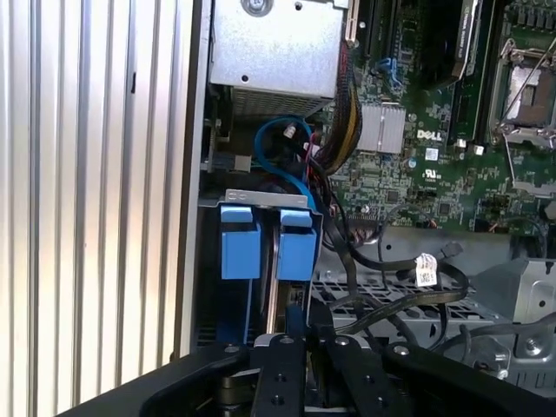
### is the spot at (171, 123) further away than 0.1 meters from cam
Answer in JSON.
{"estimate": true}

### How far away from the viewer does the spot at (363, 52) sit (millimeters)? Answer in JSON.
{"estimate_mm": 309}

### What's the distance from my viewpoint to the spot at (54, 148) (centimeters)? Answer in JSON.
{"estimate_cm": 31}

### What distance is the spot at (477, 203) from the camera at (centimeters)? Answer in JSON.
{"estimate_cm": 35}

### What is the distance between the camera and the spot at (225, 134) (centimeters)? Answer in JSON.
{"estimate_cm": 20}

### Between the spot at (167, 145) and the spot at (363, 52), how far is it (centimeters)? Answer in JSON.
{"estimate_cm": 20}

